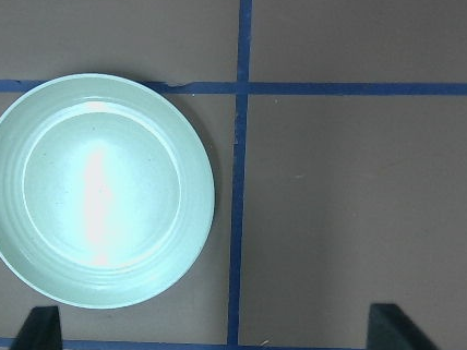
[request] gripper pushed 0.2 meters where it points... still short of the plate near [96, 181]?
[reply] yep
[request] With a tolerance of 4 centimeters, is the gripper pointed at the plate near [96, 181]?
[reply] nope
